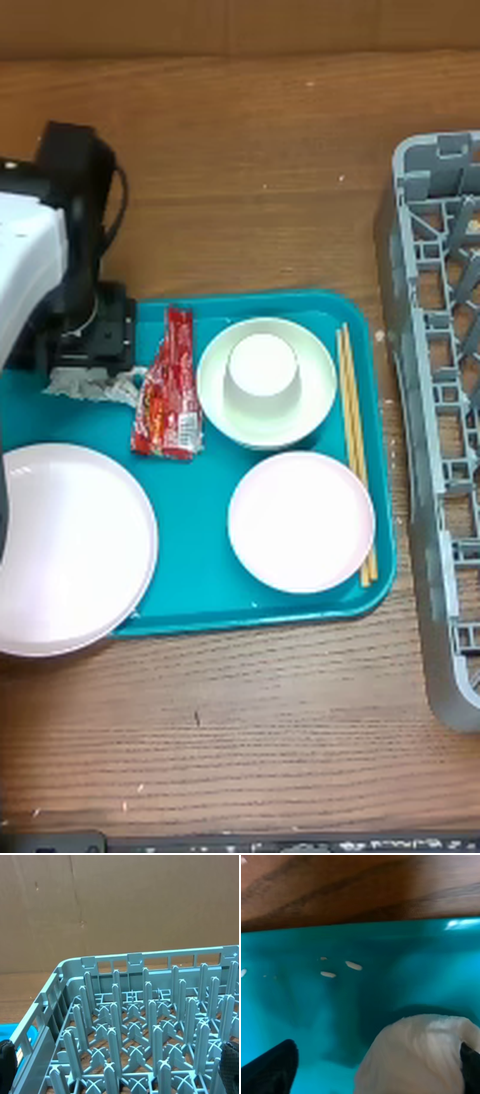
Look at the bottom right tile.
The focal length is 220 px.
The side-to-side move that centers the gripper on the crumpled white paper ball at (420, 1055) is 1.9cm to the right.
